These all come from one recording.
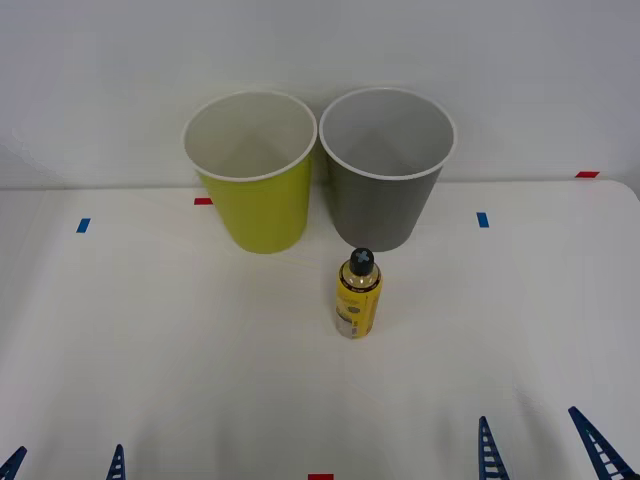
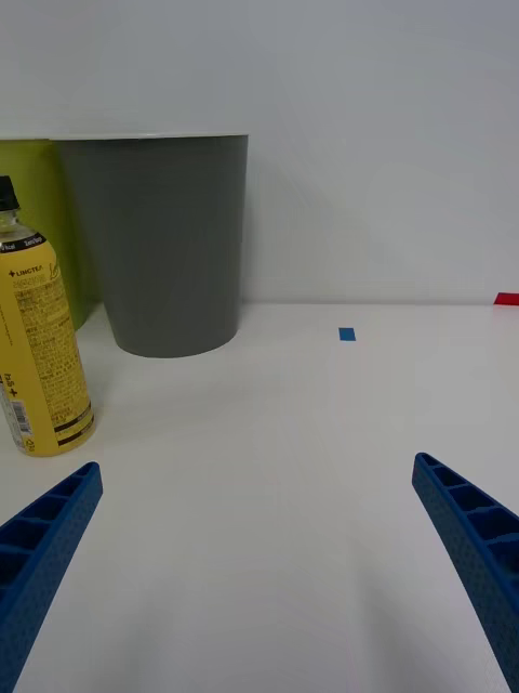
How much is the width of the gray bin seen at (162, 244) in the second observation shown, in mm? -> 167
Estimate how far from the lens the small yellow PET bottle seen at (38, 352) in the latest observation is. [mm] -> 298
